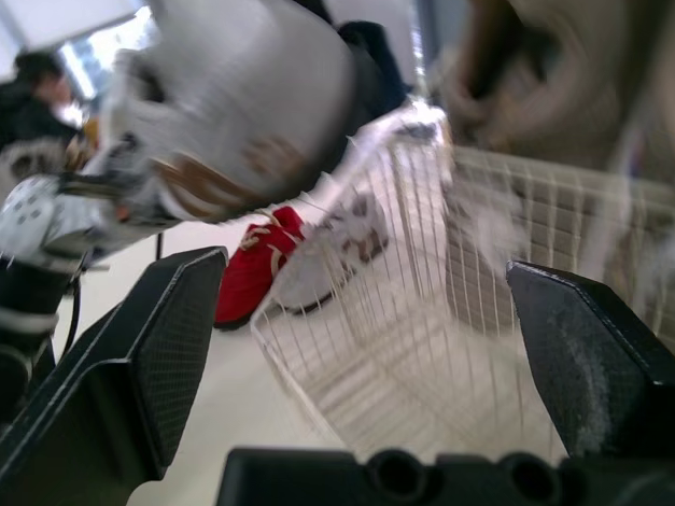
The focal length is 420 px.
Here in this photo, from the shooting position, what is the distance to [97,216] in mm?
262

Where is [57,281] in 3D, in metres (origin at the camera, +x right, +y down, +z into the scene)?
(-0.201, 0.020, 0.296)

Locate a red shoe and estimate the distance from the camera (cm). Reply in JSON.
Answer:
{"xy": [258, 267], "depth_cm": 46.6}

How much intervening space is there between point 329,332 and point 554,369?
319 millimetres

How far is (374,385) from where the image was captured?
322 millimetres

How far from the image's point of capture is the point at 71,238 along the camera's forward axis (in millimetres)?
277

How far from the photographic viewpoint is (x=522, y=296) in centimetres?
9.6

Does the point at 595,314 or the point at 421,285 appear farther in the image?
the point at 421,285

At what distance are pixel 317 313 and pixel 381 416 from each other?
0.15m

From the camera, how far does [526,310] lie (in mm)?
93

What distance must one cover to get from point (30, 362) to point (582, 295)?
351 millimetres

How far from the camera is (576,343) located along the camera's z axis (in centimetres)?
7.2

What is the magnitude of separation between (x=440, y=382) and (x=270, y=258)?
243 mm

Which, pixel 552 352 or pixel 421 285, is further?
pixel 421 285

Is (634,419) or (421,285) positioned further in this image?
(421,285)

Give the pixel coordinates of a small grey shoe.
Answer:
[328, 244]

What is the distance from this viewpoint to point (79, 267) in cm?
30.5

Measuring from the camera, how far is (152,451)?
0.214ft

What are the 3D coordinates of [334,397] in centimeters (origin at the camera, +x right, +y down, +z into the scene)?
(-0.2, 11.3, 32.6)
